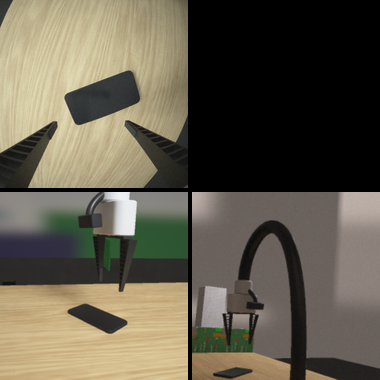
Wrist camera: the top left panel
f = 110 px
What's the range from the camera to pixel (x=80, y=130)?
It's about 22.2 centimeters away.
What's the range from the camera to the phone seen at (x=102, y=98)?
It's about 20.6 centimeters away.
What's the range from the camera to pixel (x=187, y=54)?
It's about 21.2 centimeters away.
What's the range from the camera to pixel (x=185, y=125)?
It's about 104.5 centimeters away.
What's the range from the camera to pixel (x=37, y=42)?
It's about 19.0 centimeters away.
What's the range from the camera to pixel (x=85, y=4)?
It's about 18.3 centimeters away.
